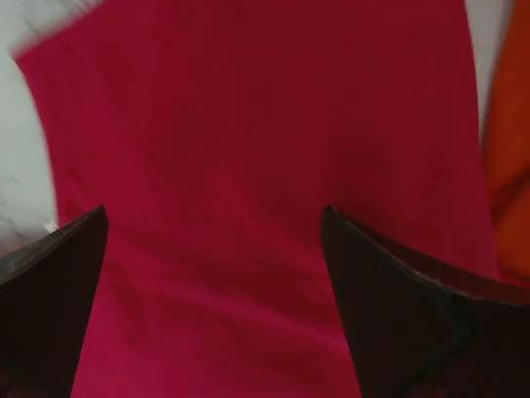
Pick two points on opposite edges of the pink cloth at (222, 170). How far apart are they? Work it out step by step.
Actual size ≈ 19.6 cm
Edge pixels: (56, 189), (478, 141)
Apparent size = √((478 − 56)² + (189 − 141)²) = 425 px
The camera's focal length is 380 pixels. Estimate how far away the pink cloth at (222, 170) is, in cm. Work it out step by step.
Distance from the camera = focal length × actual size / apparent size = 380 × 19.6 / 425 = 17.5 cm
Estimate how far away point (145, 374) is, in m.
0.210
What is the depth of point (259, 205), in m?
0.178
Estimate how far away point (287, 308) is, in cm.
18.7
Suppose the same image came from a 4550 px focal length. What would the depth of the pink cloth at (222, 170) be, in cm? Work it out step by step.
Distance from the camera = focal length × actual size / apparent size = 4550 × 19.6 / 425 = 209.8 cm
